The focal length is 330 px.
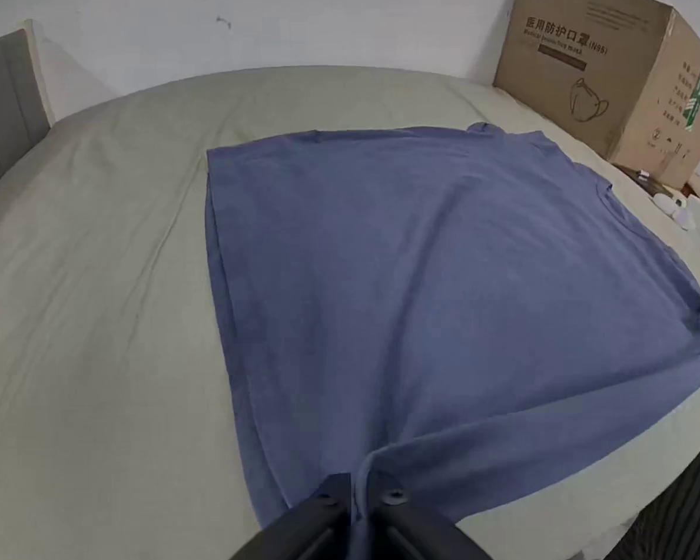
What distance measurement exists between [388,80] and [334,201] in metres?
0.673

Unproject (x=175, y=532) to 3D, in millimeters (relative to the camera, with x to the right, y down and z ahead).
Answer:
(-96, 130, 127)

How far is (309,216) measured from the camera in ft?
1.037

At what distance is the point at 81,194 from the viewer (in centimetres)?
36.0

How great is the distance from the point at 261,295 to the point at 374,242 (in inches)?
4.28

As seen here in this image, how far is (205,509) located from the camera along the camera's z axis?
5.49 inches

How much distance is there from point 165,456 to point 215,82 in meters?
0.913

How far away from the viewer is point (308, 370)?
0.203 meters

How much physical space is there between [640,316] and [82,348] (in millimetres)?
520

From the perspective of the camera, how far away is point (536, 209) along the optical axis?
0.375m

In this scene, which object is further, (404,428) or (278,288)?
(278,288)

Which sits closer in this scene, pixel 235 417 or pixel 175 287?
pixel 235 417

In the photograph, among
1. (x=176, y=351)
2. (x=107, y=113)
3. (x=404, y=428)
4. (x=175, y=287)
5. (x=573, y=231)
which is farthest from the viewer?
(x=107, y=113)

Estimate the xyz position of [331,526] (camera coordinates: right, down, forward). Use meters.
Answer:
(-0.005, 0.062, 0.069)

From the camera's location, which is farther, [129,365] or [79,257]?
[79,257]

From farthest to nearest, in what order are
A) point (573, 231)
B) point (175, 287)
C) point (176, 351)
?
point (573, 231)
point (175, 287)
point (176, 351)

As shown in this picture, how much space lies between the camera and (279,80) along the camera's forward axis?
744 mm

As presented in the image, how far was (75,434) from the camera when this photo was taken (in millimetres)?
155

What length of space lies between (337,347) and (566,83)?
106.2 cm

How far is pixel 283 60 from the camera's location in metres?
0.901

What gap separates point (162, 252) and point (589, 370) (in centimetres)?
37.6

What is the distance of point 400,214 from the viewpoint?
33.0 cm

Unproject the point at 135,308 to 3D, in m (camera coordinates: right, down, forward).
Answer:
(-0.169, 0.016, 0.229)
